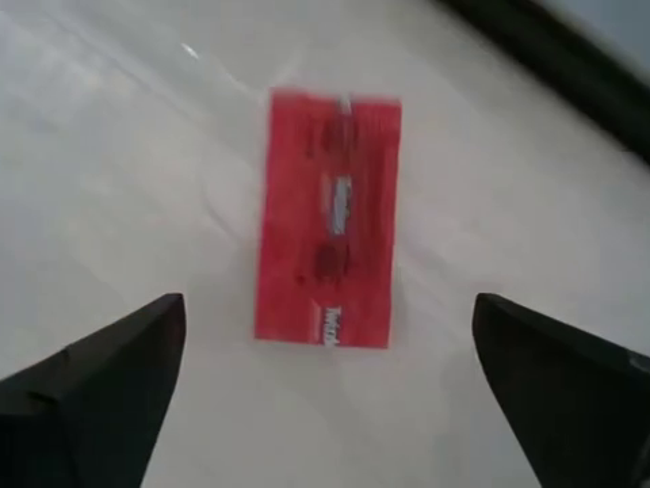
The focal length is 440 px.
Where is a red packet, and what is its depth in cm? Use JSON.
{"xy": [325, 277], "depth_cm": 20.0}
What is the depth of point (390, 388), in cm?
20.5
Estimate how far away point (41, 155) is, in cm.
21.1
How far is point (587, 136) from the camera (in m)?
0.213
